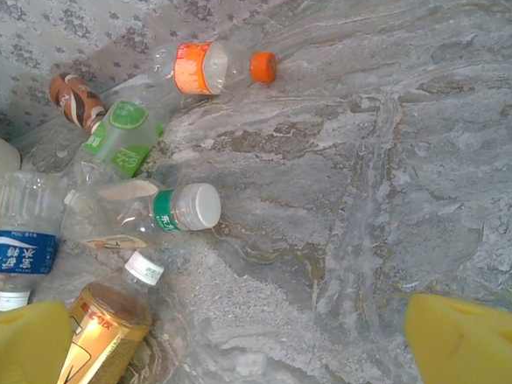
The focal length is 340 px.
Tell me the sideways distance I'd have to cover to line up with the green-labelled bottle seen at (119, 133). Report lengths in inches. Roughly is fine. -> About 5 in left, I think.
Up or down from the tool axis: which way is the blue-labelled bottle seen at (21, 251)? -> Move the gripper down.
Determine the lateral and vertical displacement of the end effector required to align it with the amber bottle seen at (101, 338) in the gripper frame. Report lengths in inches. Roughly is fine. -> To center the amber bottle seen at (101, 338) on the tool axis, the gripper moves 4 in left and 6 in down.
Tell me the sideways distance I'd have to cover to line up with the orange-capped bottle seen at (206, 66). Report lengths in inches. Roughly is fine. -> About 1 in left, I think.
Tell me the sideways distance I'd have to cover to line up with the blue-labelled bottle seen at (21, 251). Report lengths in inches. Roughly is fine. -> About 9 in left, I think.
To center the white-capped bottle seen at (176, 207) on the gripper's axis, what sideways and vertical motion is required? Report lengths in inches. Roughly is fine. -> The gripper should go 2 in left and 3 in down.
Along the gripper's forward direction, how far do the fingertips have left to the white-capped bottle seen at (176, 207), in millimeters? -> About 184 mm.
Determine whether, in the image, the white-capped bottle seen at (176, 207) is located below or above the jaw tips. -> The white-capped bottle seen at (176, 207) appears above the jaw tips in the image.
